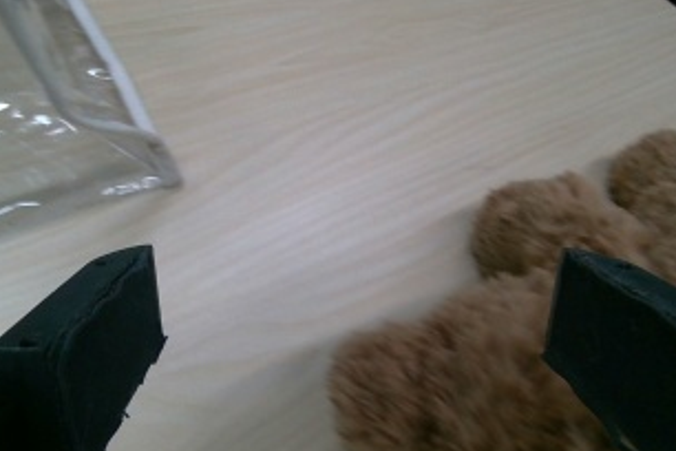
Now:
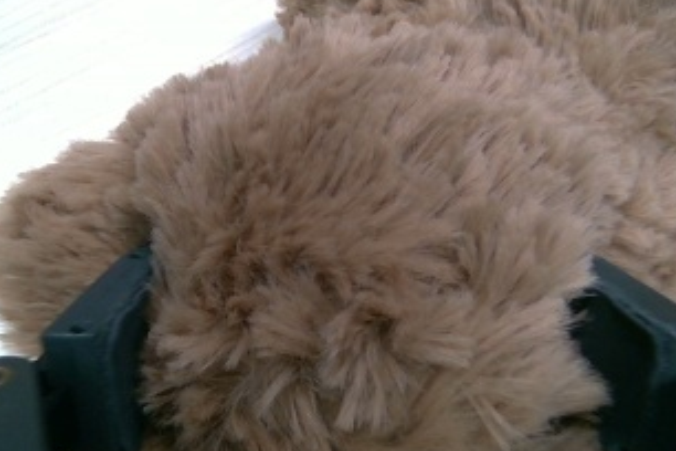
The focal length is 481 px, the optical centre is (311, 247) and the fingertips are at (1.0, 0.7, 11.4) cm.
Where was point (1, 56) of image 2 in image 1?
[263, 216]
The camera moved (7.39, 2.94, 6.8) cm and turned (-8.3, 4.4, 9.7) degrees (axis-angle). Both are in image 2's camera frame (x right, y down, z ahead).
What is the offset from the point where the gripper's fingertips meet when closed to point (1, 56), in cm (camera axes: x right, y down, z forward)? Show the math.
In image 1: (263, 216)
Lens distortion: small
Corrected for the turn = (263, 216) rotated by (8.3, -4.4, -9.7) degrees = (213, 156)
Parallax in x = 213 - 1 = 212 px
Pixels from centre = 213 - 311 = -98 px
Depth = (focal length * move right - pixels from centre * move ahead) / parallax = (481 * 7.39 - (-98) * 6.8) / 212 = (3554.59 - (-666.4)) / 212 = 4220.99 / 212 = 19.9 cm
Right of the camera ≈ -13.0 cm
Down from the camera ≈ -8.0 cm
From the fingertips = (right, down, depth) - fingertips = (-13.0, -8.0, 19.9) - (1.0, 0.7, 11.4) = (-14.0, -8.7, 8.5) cm
Between the fingers? no
